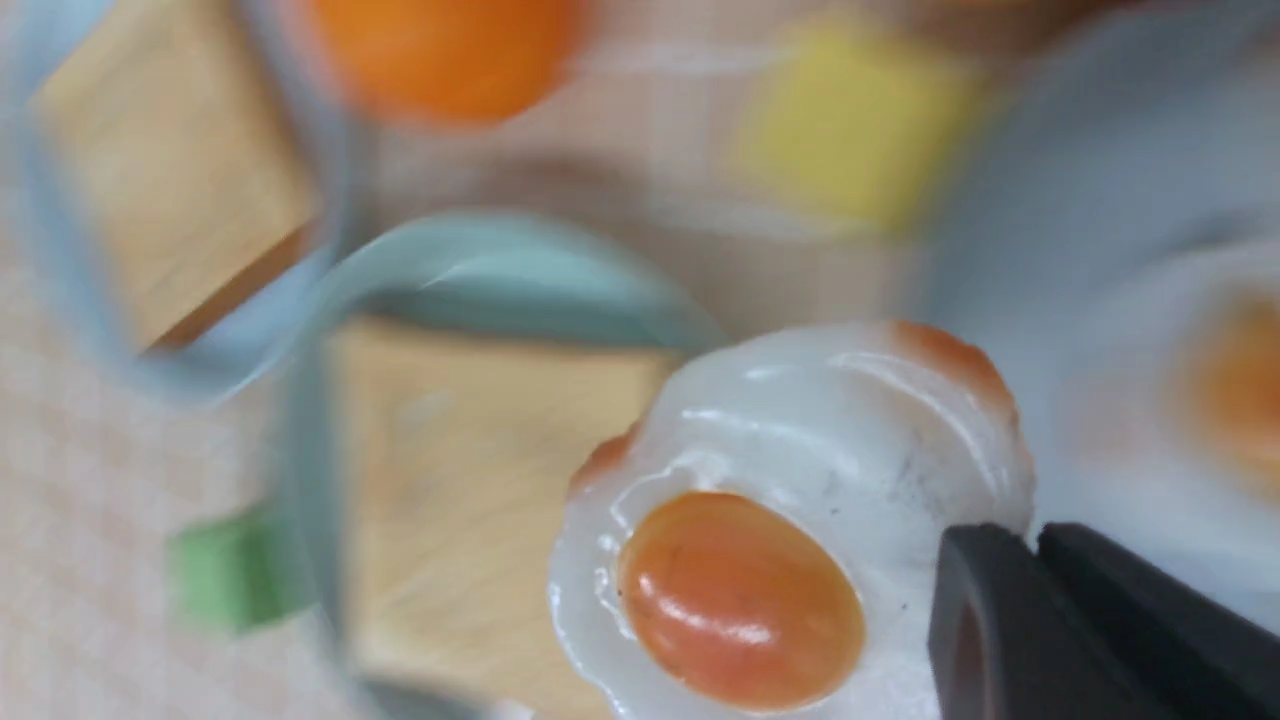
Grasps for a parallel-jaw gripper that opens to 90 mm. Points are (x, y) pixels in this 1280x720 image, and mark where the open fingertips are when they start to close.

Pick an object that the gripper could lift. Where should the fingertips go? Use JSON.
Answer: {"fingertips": [[208, 490], [265, 658]]}

